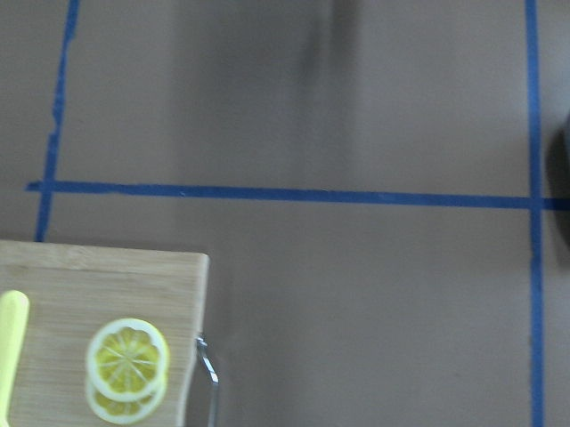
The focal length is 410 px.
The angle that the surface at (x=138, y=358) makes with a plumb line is 86°.
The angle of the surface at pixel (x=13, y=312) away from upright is 73°.
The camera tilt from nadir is 6°.
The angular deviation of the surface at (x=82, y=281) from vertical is 87°.
